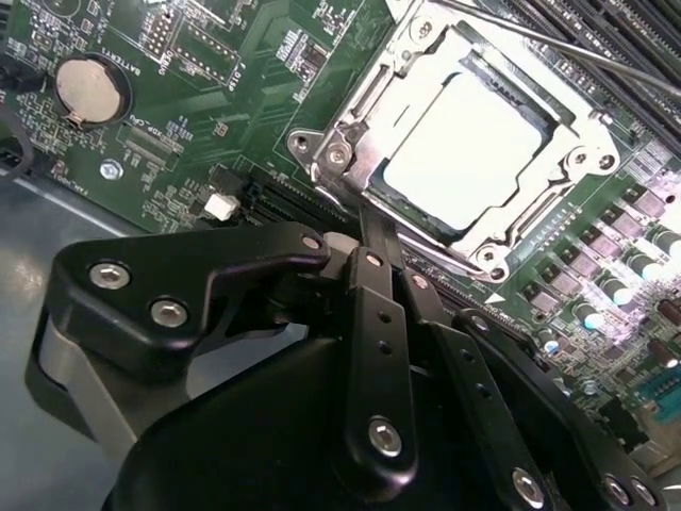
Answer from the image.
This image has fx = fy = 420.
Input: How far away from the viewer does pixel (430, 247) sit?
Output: 167 millimeters.
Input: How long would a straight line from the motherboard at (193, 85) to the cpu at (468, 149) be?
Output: 96 millimeters.
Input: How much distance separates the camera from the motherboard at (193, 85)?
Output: 141 millimeters.
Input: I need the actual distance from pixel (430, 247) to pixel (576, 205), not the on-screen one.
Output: 57 millimeters.
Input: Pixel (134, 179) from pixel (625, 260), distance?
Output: 197 millimeters.
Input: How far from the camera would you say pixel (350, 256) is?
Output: 121 millimeters.
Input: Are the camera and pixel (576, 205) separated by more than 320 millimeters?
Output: No.
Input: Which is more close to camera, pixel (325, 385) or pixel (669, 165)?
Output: Pixel (325, 385).
